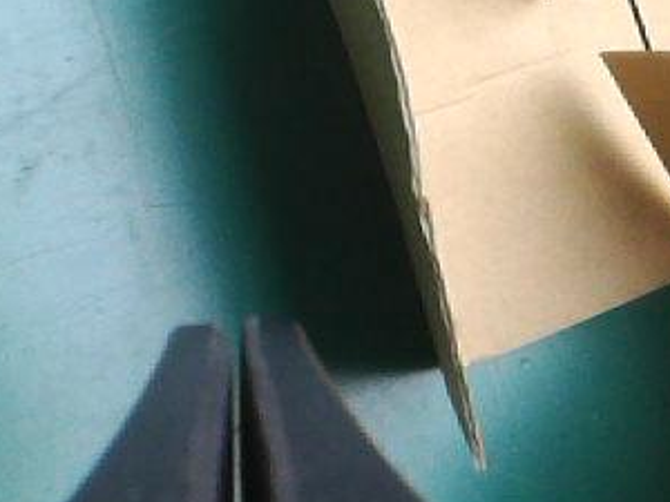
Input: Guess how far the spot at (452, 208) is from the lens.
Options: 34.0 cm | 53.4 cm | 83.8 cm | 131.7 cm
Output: 34.0 cm
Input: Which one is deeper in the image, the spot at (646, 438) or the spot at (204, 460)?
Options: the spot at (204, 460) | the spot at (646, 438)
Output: the spot at (646, 438)
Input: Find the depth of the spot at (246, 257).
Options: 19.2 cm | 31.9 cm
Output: 31.9 cm
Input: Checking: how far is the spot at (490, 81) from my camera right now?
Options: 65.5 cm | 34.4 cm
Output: 34.4 cm
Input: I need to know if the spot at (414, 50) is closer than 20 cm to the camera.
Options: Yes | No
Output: No
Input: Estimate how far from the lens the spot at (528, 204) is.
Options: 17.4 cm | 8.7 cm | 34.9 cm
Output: 34.9 cm
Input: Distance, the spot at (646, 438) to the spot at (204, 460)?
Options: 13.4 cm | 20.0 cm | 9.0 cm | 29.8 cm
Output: 29.8 cm
